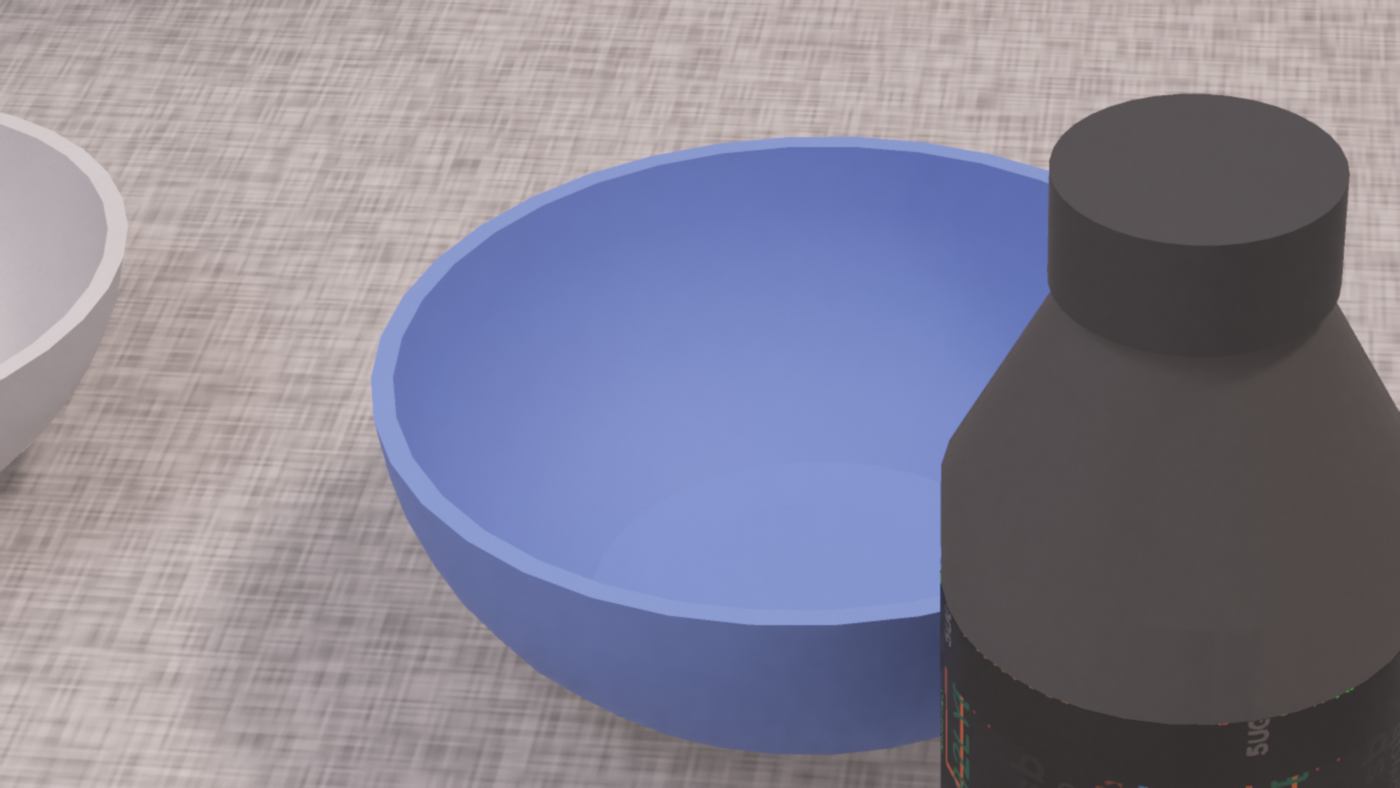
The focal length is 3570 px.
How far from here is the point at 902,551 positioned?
51.1cm

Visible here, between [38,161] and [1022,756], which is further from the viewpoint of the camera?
[38,161]

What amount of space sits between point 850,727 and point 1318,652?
0.097m

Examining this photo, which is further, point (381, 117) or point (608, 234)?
point (381, 117)

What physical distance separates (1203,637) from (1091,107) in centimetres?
27.3

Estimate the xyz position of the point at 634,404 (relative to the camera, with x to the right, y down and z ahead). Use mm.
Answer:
(-10, 2, 526)

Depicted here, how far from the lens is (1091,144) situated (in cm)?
36.3

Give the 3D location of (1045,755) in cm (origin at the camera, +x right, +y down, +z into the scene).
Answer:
(3.6, 3.8, 37.5)

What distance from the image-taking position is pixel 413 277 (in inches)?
23.02

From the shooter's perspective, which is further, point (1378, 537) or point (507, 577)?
point (507, 577)

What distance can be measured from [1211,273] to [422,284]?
17.5cm

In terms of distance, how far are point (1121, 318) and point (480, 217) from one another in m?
0.259

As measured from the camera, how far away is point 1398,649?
0.374 meters

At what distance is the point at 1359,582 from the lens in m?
0.362

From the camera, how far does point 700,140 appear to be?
0.618 meters

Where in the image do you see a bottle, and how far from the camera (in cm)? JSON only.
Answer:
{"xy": [1178, 480], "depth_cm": 35.7}

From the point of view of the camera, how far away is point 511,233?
0.512m

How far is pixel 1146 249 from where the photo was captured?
0.348 meters
